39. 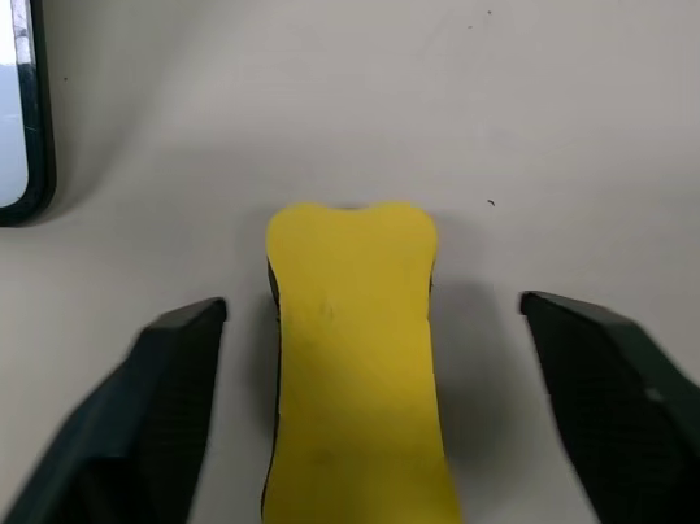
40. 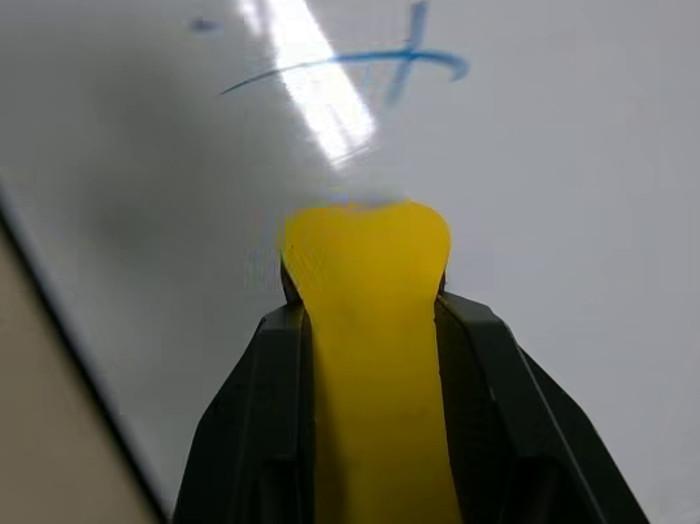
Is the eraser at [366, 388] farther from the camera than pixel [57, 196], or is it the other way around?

Pixel [57, 196]

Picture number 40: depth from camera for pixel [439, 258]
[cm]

~9.8 cm

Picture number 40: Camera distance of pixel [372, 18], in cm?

~13.3 cm

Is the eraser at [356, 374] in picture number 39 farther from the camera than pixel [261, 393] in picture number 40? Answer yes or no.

Yes

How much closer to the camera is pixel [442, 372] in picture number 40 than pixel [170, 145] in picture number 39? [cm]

4.2 cm

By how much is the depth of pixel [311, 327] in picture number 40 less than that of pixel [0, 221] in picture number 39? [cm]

2.8 cm

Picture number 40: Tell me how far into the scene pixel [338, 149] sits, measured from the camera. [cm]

~13.2 cm

